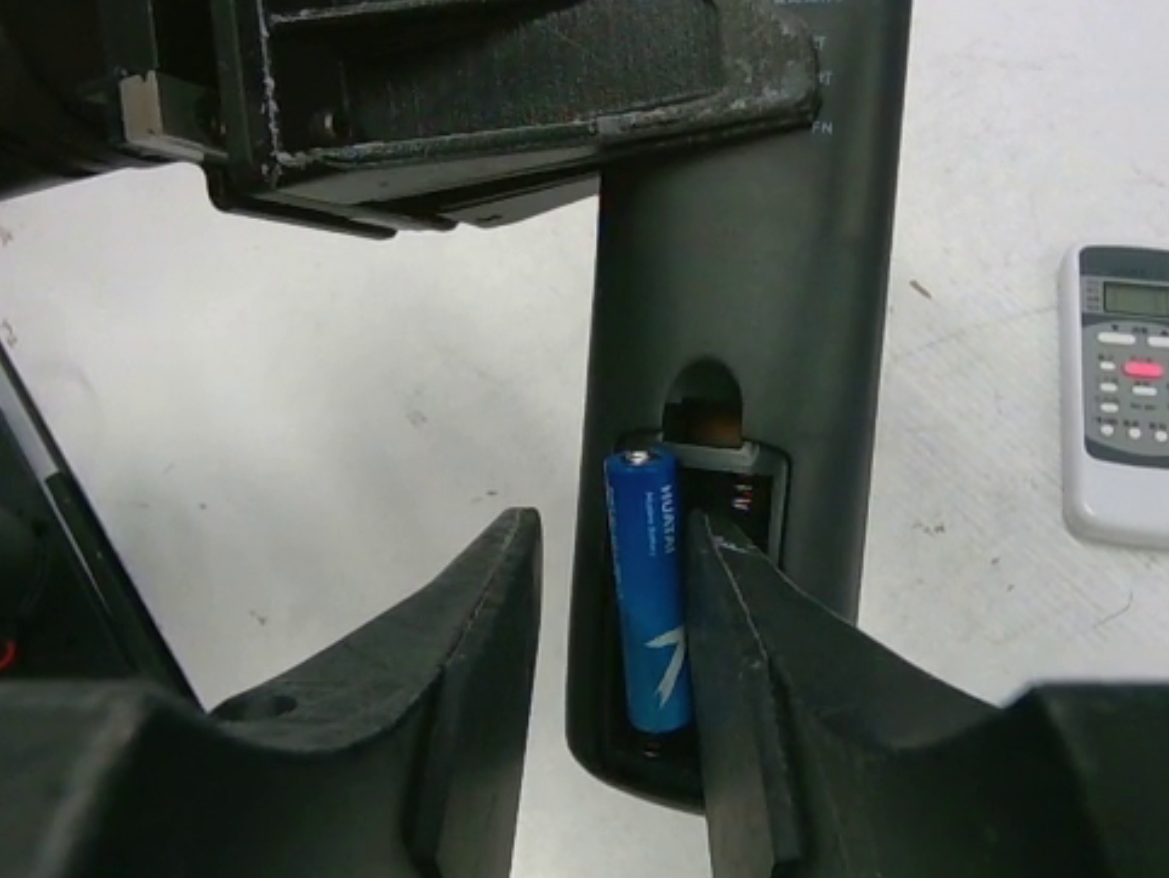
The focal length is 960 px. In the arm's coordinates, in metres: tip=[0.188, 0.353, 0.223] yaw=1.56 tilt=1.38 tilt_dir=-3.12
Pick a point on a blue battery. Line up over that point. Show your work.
Blue battery: pixel (643, 476)
Where the gripper would land: (611, 534)
Gap right in the picture ~ 0.006 m
Gap up in the picture ~ 0.003 m
Picture right, in the arm's axes = (cos(yaw), sin(yaw)) = (cos(1.56), sin(1.56)) = (0.011, 1.000)
Picture up, in the arm's axes = (-sin(yaw), cos(yaw)) = (-1.000, 0.011)
Move = gap right * picture right + gap up * picture up = 0.006 * (0.011, 1.000) + 0.003 * (-1.000, 0.011) = (-0.003, 0.006) m
New position = tip + move = (0.188, 0.353) + (-0.003, 0.006) = (0.185, 0.359) m
Distance to move = sqrt((-0.003)**2 + 0.006**2) = 0.007 m
Already lined up (within 0.02 m)? 0.007 < 0.02, so yes
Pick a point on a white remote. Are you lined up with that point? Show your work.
White remote: pixel (1138, 452)
Where the gripper would land: (611, 534)
Gap right in the picture ~ 0.168 m
Gap up in the picture ~ 0.106 m
Picture right, in the arm's axes = (cos(yaw), sin(yaw)) = (cos(1.56), sin(1.56)) = (0.011, 1.000)
Picture up, in the arm's axes = (-sin(yaw), cos(yaw)) = (-1.000, 0.011)
Move = gap right * picture right + gap up * picture up = 0.168 * (0.011, 1.000) + 0.106 * (-1.000, 0.011) = (-0.104, 0.169) m
New position = tip + move = (0.188, 0.353) + (-0.104, 0.169) = (0.084, 0.522) m
Distance to move = sqrt((-0.104)**2 + 0.169**2) = 0.198 m
Lined up (within 0.02 m)? 0.198 >= 0.02, so no
